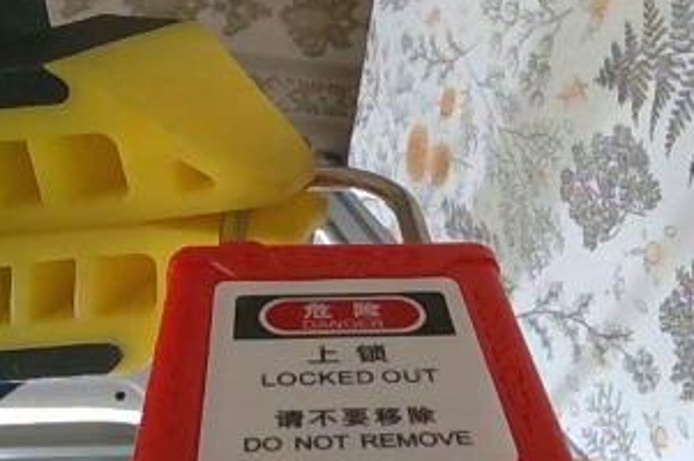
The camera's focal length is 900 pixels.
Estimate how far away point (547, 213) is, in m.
0.445
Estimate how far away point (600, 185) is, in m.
0.403
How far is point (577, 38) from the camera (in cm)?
43.0
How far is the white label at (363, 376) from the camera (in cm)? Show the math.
True span ~ 2.6 cm
Endpoints: (208, 380), (490, 373)
Span in pixels = sqrt((490 - 208)**2 + (380 - 373)**2) = 282 px
Distance = focal length * true span / span in pixels = 900 * 2.6 / 282 = 8.3 cm
